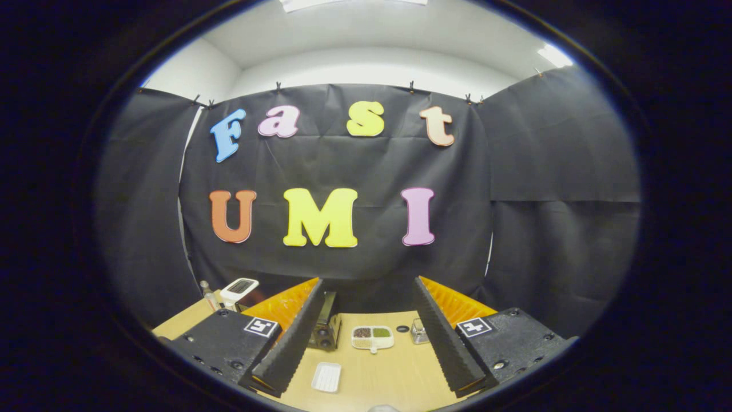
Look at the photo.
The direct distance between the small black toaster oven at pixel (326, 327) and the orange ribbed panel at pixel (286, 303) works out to 46.1 centimetres.
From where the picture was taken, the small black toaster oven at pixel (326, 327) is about 41.4 centimetres away.
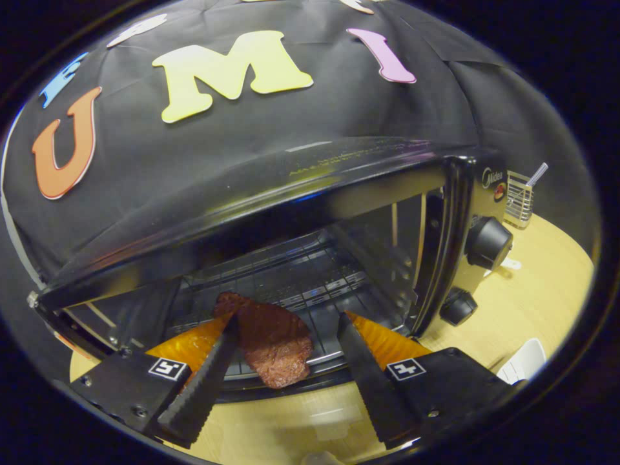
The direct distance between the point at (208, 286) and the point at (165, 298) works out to 6.7 centimetres.
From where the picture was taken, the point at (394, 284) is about 16.0 centimetres away.
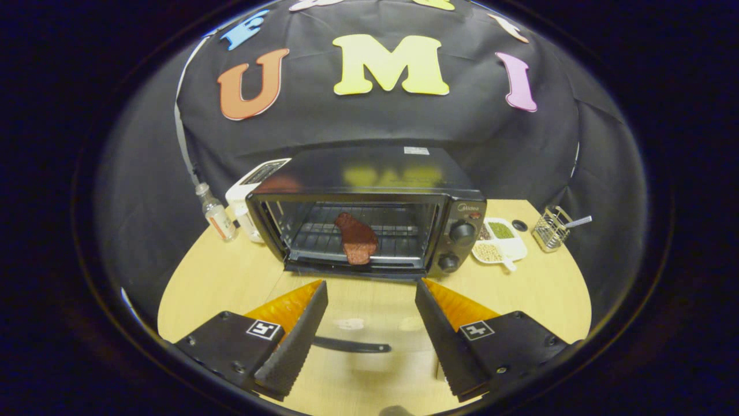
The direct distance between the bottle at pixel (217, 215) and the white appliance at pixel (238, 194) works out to 14.3 centimetres.
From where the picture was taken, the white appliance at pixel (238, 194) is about 31.3 centimetres away.
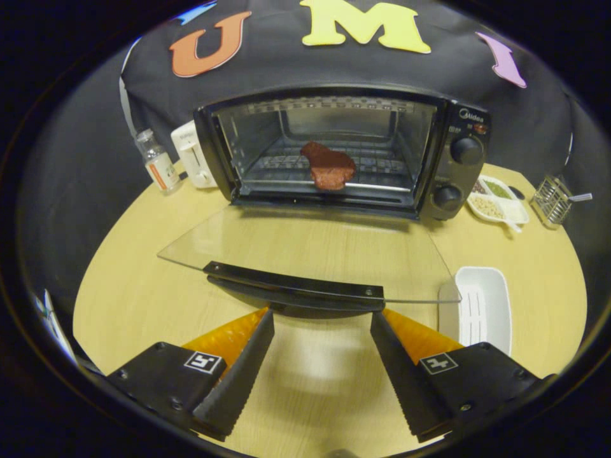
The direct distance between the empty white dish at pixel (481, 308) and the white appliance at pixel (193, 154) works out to 50.9 centimetres.
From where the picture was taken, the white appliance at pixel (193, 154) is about 31.9 centimetres away.
